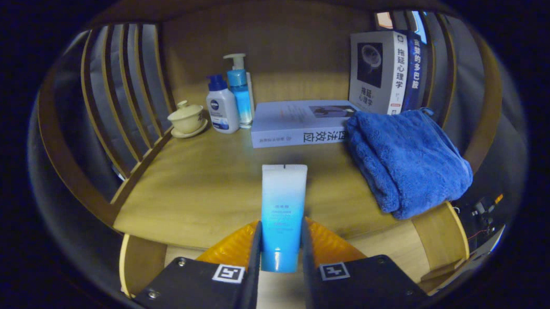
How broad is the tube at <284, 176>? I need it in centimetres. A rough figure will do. The tube at <284, 176>: about 3 cm.
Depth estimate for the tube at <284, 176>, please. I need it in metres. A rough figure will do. I'd estimate 0.13 m.
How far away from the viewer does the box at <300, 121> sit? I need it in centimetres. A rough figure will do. Estimated at 29 cm.
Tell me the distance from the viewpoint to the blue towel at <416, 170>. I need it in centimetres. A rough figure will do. About 14 cm from the camera.
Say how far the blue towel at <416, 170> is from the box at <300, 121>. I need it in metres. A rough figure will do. Just about 0.21 m.
